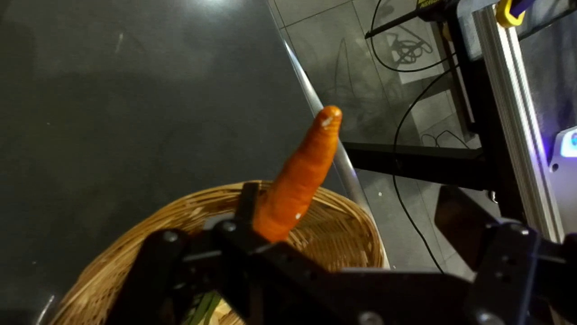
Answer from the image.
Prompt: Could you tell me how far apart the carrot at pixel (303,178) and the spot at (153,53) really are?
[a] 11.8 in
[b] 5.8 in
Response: b

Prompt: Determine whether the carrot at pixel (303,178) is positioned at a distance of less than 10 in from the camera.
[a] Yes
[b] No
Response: a

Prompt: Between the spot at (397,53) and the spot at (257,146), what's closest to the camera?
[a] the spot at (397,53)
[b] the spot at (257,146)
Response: b

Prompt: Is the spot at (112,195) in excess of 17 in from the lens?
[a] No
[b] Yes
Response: a

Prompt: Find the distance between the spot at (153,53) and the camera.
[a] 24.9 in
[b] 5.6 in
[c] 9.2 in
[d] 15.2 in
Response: c

